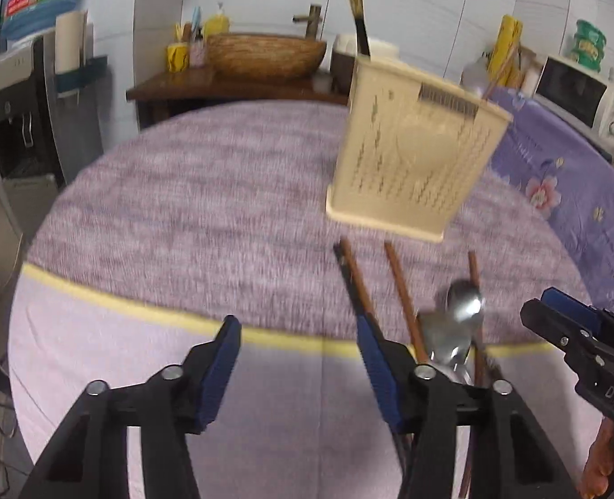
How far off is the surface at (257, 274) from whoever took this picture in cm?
20.8
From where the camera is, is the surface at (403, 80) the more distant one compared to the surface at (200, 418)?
yes
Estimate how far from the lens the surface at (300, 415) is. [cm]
14.1
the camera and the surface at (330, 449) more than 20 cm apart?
no
